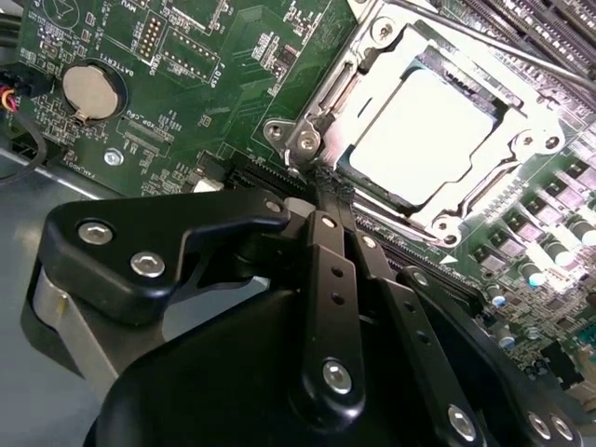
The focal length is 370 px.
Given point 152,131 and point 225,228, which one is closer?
point 225,228

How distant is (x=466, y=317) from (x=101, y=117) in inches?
5.70

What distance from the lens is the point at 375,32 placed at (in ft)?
0.400

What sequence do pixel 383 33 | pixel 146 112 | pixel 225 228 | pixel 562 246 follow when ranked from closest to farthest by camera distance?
1. pixel 225 228
2. pixel 383 33
3. pixel 146 112
4. pixel 562 246

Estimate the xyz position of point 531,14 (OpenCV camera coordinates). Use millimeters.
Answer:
(77, -68, 120)

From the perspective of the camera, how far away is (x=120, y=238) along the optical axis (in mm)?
75

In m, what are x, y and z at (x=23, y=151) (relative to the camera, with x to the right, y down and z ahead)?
(-0.109, -0.028, 0.146)

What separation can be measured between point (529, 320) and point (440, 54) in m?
0.152

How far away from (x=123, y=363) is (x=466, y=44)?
137 mm

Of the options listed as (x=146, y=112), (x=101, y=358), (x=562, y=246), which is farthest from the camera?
(x=562, y=246)

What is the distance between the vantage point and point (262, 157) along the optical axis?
0.502ft

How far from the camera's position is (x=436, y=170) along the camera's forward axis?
0.145 meters

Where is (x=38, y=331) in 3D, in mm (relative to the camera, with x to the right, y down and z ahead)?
(-57, 24, 80)

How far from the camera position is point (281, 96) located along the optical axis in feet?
0.457

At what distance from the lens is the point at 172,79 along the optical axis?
138 millimetres

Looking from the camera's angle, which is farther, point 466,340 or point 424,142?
point 424,142

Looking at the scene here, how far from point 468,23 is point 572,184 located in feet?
0.270

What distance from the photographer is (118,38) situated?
0.131m

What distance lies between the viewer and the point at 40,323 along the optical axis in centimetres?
7.9

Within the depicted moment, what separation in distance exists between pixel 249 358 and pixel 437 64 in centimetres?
11.5

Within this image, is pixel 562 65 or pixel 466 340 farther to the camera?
pixel 562 65

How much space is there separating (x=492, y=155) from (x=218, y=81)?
0.108 metres

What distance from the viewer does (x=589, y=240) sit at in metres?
0.158
